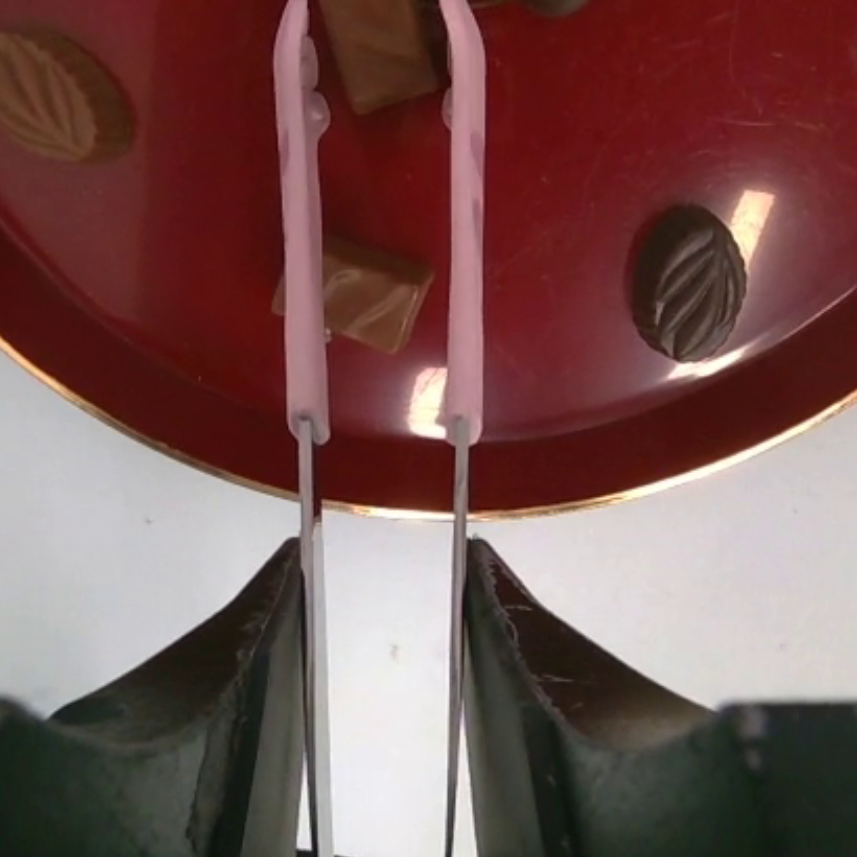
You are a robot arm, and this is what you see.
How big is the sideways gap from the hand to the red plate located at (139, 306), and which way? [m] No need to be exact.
Approximately 0.06 metres left.
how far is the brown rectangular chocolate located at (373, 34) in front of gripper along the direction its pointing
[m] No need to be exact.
Approx. 0.09 metres.
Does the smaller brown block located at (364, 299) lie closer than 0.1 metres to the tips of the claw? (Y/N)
Y.
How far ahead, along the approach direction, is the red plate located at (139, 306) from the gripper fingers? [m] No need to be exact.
Around 0.08 metres forward.
